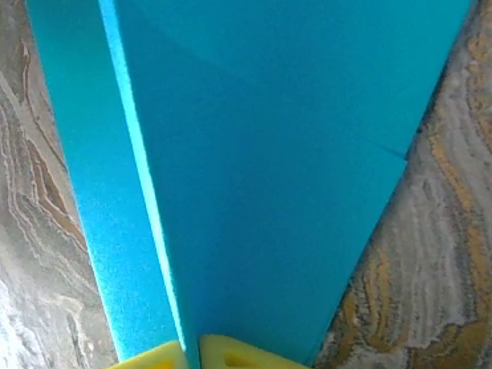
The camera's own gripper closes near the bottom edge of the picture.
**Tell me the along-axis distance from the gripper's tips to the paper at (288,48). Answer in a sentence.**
The along-axis distance from the fingertips to the paper at (288,48) works out to 0.7 centimetres.

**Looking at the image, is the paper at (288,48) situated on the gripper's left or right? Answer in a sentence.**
In the photo, the paper at (288,48) is found to the right of the gripper.

